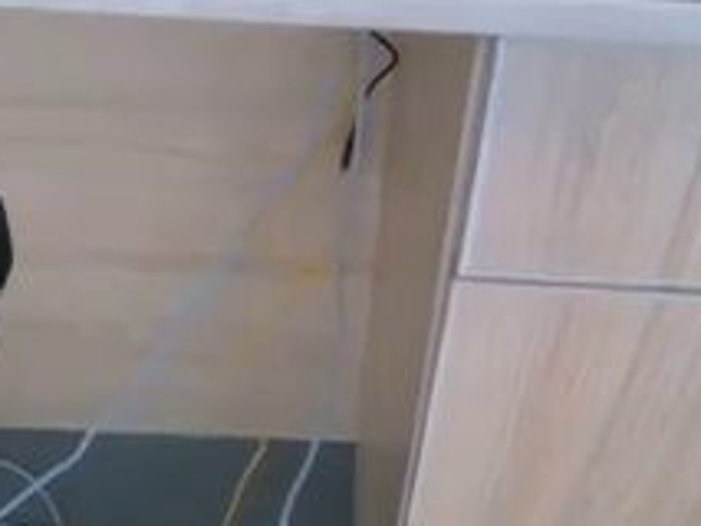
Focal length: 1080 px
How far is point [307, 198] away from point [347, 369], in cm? 26.6 centimeters.
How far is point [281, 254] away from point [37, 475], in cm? 43.3 centimeters.
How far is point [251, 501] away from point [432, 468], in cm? 69.4 centimeters.
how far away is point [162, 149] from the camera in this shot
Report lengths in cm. 98.8 centimeters.
